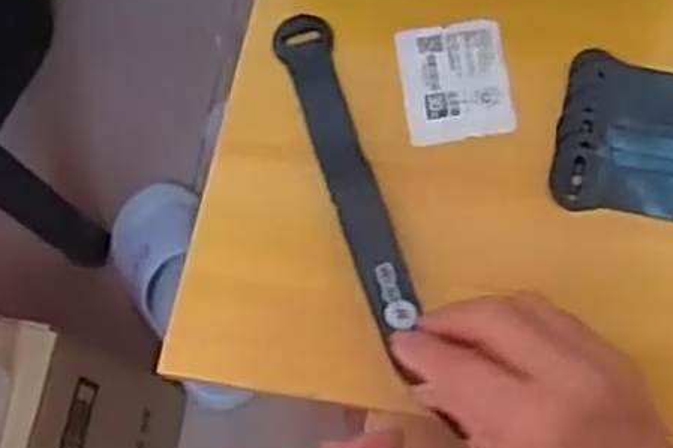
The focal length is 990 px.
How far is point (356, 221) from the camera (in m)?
0.431
